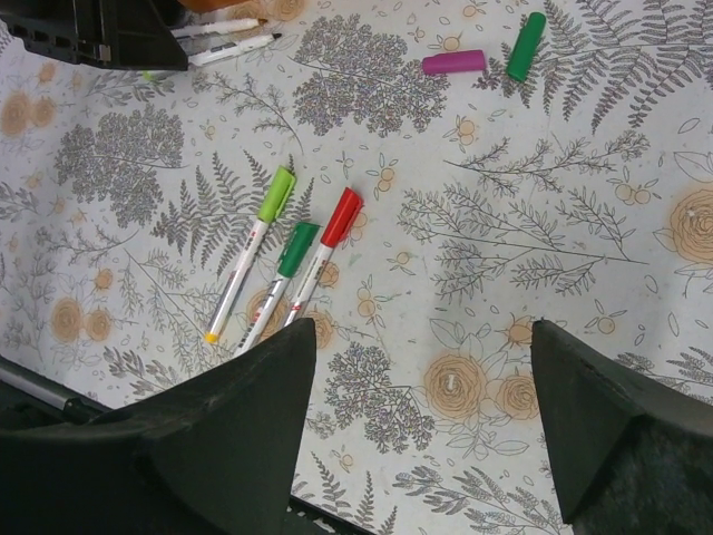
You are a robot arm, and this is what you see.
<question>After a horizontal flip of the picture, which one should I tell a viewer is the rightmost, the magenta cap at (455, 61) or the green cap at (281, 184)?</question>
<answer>The green cap.</answer>
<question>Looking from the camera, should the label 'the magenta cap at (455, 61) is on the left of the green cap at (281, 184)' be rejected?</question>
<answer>Yes.</answer>
